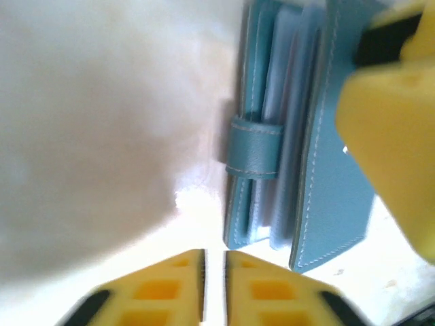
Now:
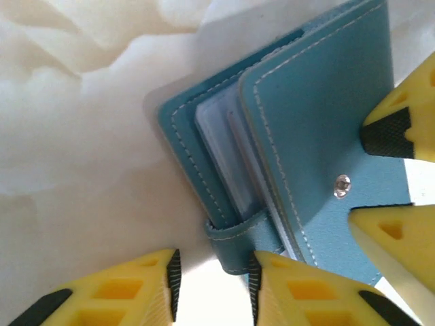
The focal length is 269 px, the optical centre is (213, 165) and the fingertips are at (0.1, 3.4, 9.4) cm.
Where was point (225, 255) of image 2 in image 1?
[235, 148]
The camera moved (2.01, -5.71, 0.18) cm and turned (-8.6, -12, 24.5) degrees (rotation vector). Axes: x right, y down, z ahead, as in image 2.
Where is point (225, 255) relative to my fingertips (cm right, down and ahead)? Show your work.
Same point in image 1: (235, 148)
Lens distortion: small
With the camera's turn undone = (235, 148) rotated by (8.6, 12, -24.5) degrees = (274, 86)
Parallax in y = 86 - 255 = -169 px
Pixels from centre = 86 - 165 = -79 px
Depth = (focal length · move down - pixels from centre · move ahead) / parallax = (269 · (-5.71) - (-79) · 0.18) / (-169) = (-1535.99 - (-14.22)) / (-169) = -1521.77 / (-169) = 9.0 cm
Right of the camera = (x - centre x) · depth / focal length = (225 - 213) · 9.0 / 269 = 0.4 cm
Down from the camera = (y - centre y) · depth / focal length = (255 - 165) · 9.0 / 269 = 3.0 cm
Offset = (right, down, depth) - fingertips = (0.4, 3.0, 9.0) - (0.1, 3.4, 9.4) = (0.3, -0.4, -0.4) cm
Between the fingers? yes
